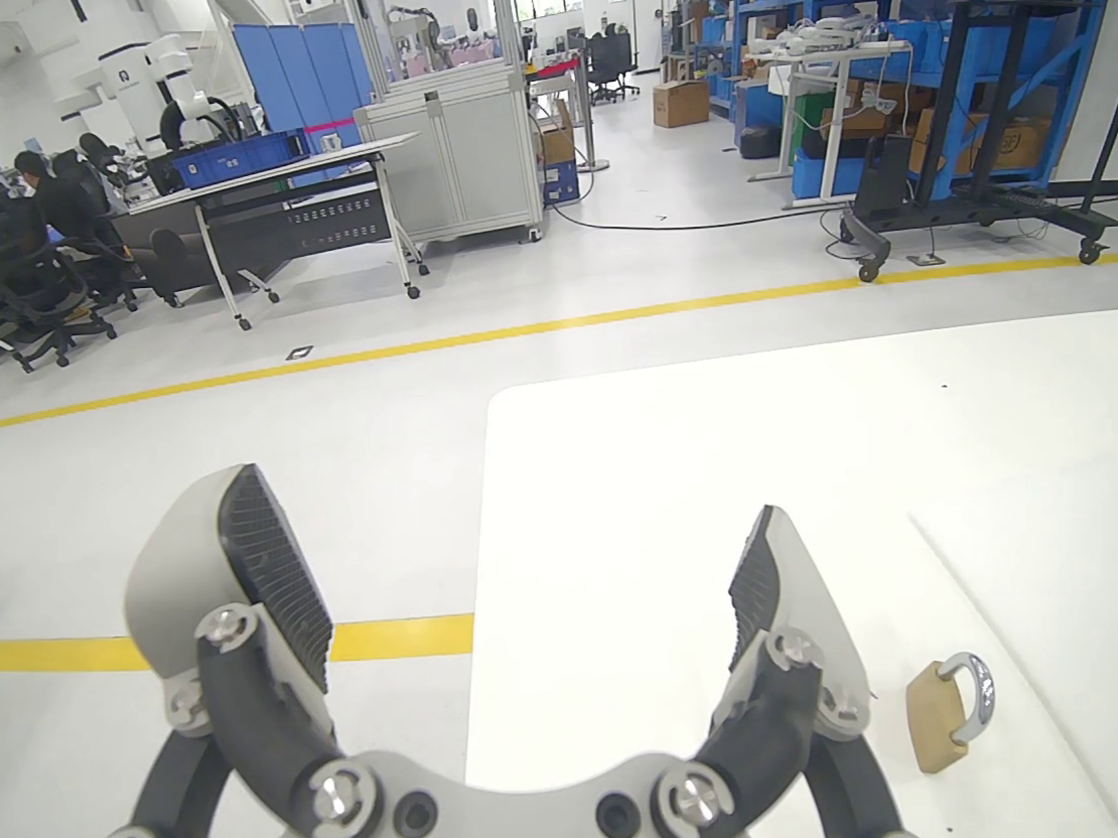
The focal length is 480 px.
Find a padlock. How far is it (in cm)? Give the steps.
Position in the image: (942, 732)
Endpoints: (938, 663), (965, 756)
Apparent size = √((965 − 938)² + (756 − 663)²) = 97 px
Physical size ≈ 4.2 cm
Depth = focal length × physical size / apparent size = 480 × 4.2 / 97 = 20.8 cm
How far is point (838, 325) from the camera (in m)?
1.838
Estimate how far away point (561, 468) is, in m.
0.411
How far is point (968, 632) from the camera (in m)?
0.264
